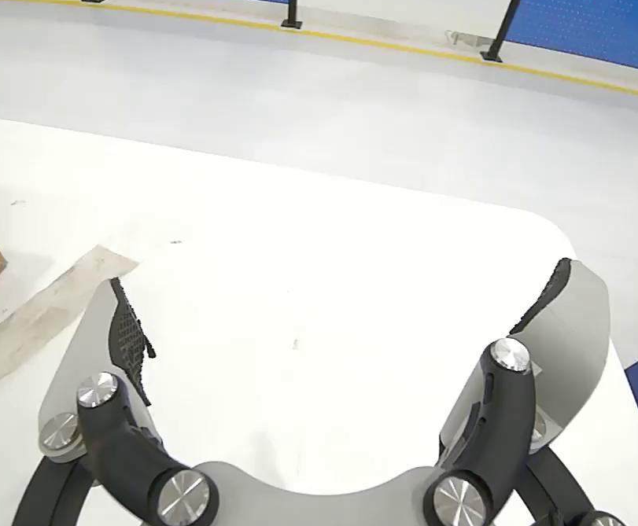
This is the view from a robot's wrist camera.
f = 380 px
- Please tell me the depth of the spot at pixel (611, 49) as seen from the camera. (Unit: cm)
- 236.7 cm
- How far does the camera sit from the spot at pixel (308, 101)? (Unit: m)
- 1.881 m
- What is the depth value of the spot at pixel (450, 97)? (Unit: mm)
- 2068 mm
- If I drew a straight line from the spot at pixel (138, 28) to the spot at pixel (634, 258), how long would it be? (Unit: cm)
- 286.8 cm
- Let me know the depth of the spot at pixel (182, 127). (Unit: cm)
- 165.0 cm
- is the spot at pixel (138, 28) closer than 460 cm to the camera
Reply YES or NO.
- YES
